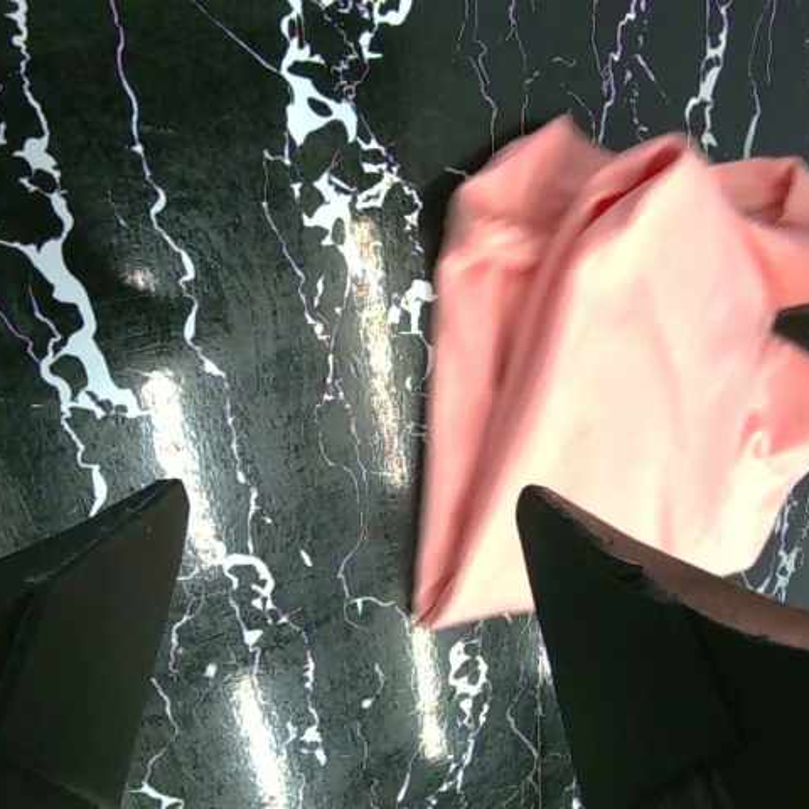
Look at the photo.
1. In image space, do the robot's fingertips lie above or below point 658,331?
below
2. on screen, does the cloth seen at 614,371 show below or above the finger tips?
above
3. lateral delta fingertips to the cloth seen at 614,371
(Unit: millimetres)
right 113 millimetres
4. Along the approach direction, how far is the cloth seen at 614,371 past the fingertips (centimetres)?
11.9 centimetres
